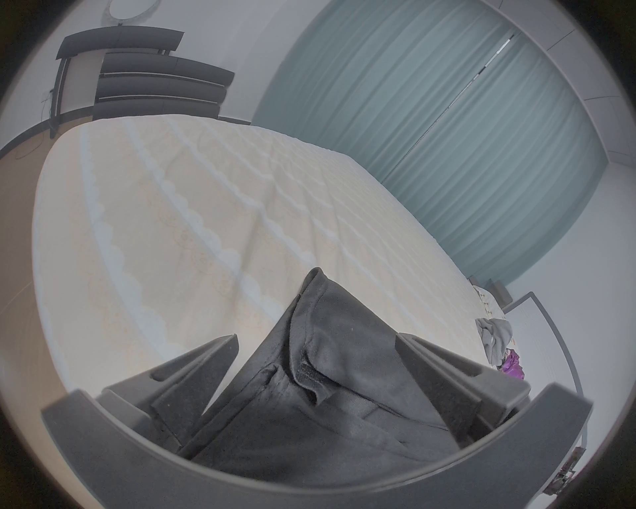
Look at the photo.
The point at <405, 201> — depth? [m] Leave out the unit. Answer: 1.401
Would you say the point at <412, 226> lies more than 0.38 m from where the camera is? True or false? Answer: True
How far away does the point at <274, 378> sit from the point where this was shot? [m] Leave out the unit. Answer: 0.097
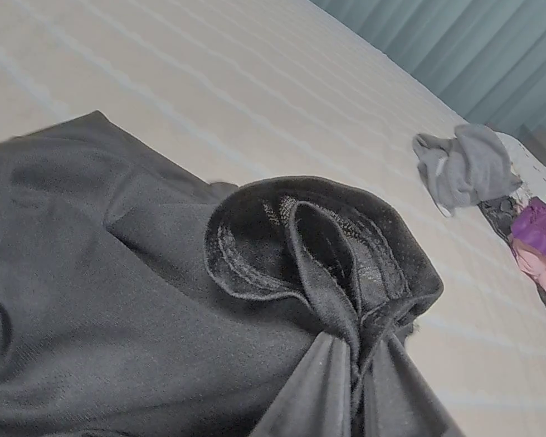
The point at <394, 150> — depth? [m] Leave out the unit. Answer: 0.448
Would you say the point at <118, 64> lies more than 0.5 m from where the camera is? True or false? Answer: False
How far away does the point at <240, 96> sit from the point where this was shot? [m] Leave out the unit. Answer: 0.336
